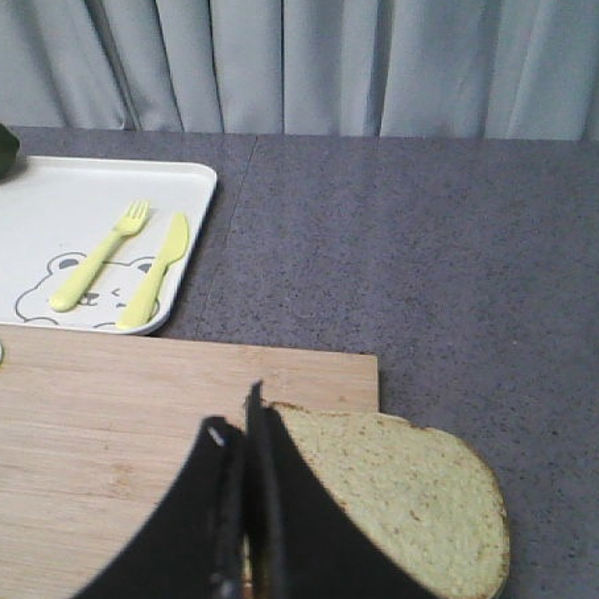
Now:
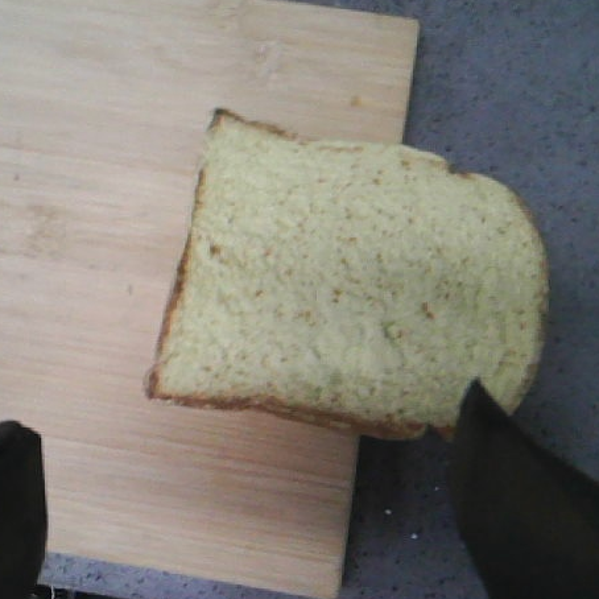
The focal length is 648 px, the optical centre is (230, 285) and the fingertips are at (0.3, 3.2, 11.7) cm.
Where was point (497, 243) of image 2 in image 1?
[457, 470]
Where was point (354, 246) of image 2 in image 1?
[352, 472]
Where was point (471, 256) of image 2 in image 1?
[439, 478]
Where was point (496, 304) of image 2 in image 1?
[466, 510]
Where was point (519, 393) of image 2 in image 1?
[499, 575]
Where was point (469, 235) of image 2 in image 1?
[434, 465]
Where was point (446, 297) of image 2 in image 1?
[427, 506]
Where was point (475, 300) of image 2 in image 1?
[449, 507]
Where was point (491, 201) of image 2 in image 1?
[445, 444]
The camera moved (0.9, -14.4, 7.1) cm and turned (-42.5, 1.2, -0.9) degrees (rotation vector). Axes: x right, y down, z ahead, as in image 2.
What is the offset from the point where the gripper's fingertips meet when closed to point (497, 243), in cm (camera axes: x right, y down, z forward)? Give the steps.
In image 1: (457, 470)
Lens distortion: small
With the camera's turn undone = (457, 470) rotated by (42.5, -1.2, 0.9) degrees = (458, -35)
Disparity in y = -35 − 243 = -278 px
Pixels from centre = -35 − 285 = -320 px
Depth = (focal length × move down − pixels from centre × move ahead) ÷ disparity = (648 × (-14.4) − (-320) × 7.1) ÷ (-278) = (-9331.2 − (-2272)) ÷ (-278) = -7059.2 ÷ (-278) = 25.4 cm
Right of the camera = (x − centre x) × depth ÷ focal length = (497 − 230) × 25.4 ÷ 648 = 10.5 cm
Down from the camera = (y − centre y) × depth ÷ focal length = (243 − 285) × 25.4 ÷ 648 = -1.6 cm
Offset = (right, down, depth) − fingertips = (10.5, -1.6, 25.4) − (0.3, 3.2, 11.7) = (10.2, -4.8, 13.7) cm
Would the fingertips close on that exact spot? no
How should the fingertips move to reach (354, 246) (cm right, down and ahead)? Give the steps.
In image 1: (352, 472)
Lens distortion: small
With the camera's turn undone = (352, 472) rotated by (42.5, -1.2, 0.9) degrees = (347, -34)
Disparity in y = -34 − 246 = -280 px
Pixels from centre = -34 − 285 = -319 px
Depth = (focal length × move down − pixels from centre × move ahead) ÷ disparity = (648 × (-14.4) − (-319) × 7.1) ÷ (-280) = (-9331.2 − (-2264.9)) ÷ (-280) = -7066.3 ÷ (-280) = 25.2 cm
Right of the camera = (x − centre x) × depth ÷ focal length = (354 − 230) × 25.2 ÷ 648 = 4.8 cm
Down from the camera = (y − centre y) × depth ÷ focal length = (246 − 285) × 25.2 ÷ 648 = -1.5 cm
Offset = (right, down, depth) − fingertips = (4.8, -1.5, 25.2) − (0.3, 3.2, 11.7) = (4.5, -4.7, 13.5) cm
Would the fingertips close on that exact spot? no
